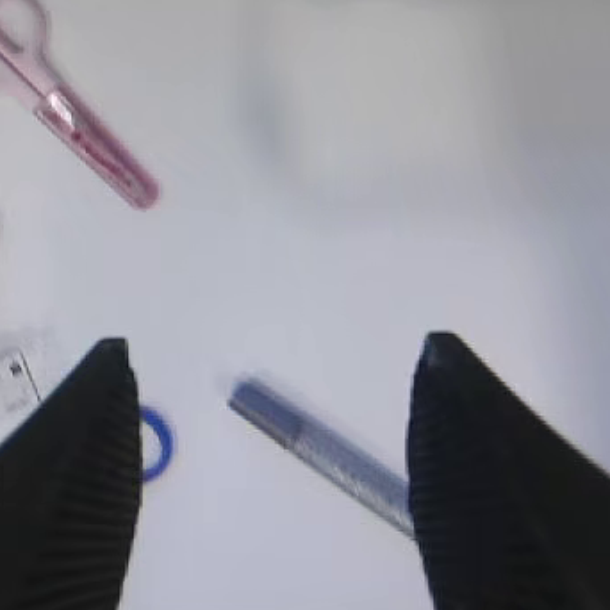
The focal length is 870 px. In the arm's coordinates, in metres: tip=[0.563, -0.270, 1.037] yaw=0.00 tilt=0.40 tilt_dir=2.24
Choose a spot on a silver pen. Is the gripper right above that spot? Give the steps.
Silver pen: pixel (343, 464)
Going straight down, the gripper lands at: (409, 170)
Offset right in the image ≈ -0.024 m
Offset up in the image ≈ -0.121 m
Image right, in the arm's axes = (cos(yaw), sin(yaw)) = (cos(0.00), sin(0.00)) = (1.000, 0.000)
Image up, in the arm's axes = (-sin(yaw), cos(yaw)) = (0.000, 1.000)
Move = offset right × image right + offset up × image up = -0.024 × (1.000, 0.000) + (-0.121) × (0.000, 1.000) = (-0.024, -0.121) m
New position = tip + move = (0.563, -0.270) + (-0.024, -0.121) = (0.539, -0.391) m
Length of the move = √((-0.024)² + (-0.121)²) = 0.123 m
Lined up (within 0.02 m)? 0.123 ≥ 0.02, so no
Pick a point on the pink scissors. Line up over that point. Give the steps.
Pink scissors: pixel (27, 77)
Going straight down, the gripper lands at: (409, 170)
Offset right in the image ≈ -0.171 m
Offset up in the image ≈ 0.038 m
Image right, in the arm's axes = (cos(yaw), sin(yaw)) = (cos(0.00), sin(0.00)) = (1.000, 0.000)
Image up, in the arm's axes = (-sin(yaw), cos(yaw)) = (0.000, 1.000)
Move = offset right × image right + offset up × image up = -0.171 × (1.000, 0.000) + 0.038 × (0.000, 1.000) = (-0.171, 0.038) m
New position = tip + move = (0.563, -0.270) + (-0.171, 0.038) = (0.392, -0.232) m
Length of the move = √((-0.171)² + 0.038²) = 0.175 m
Lined up already (within 0.02 m)? 0.175 ≥ 0.02, so no
